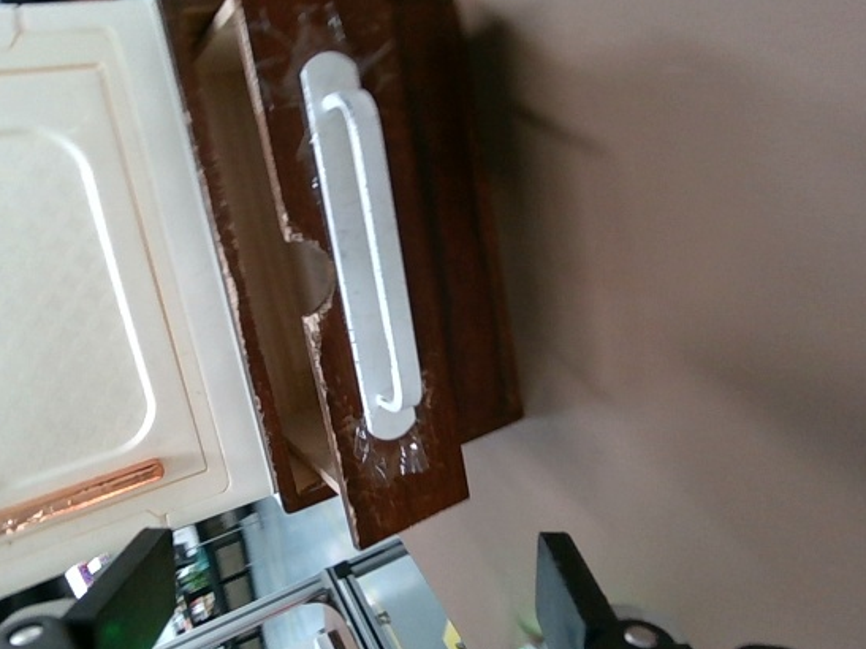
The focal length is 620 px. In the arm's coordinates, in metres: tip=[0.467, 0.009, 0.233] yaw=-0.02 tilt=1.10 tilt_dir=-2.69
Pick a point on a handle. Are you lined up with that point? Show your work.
Handle: pixel (368, 257)
Going straight down, the gripper lands at: (849, 276)
Gap right in the image ≈ -0.155 m
Gap up in the image ≈ -0.019 m, after correcting for the viewing angle (in raw pixels, the point is above the landing spot)
Image right, in the arm's axes = (cos(yaw), sin(yaw)) = (cos(-0.02), sin(-0.02)) = (1.000, -0.020)
Image up, in the arm's axes = (-sin(yaw), cos(yaw)) = (0.020, 1.000)
Move = gap right · image right + gap up · image up = -0.155 · (1.000, -0.020) + (-0.019) · (0.020, 1.000) = (-0.155, -0.016) m
Goal = tip + move = (0.467, 0.009) + (-0.155, -0.016) = (0.312, -0.007) m
Length of the move = √((-0.155)² + (-0.016)²) = 0.156 m
Lined up (within 0.02 m)? 0.156 ≥ 0.02, so no
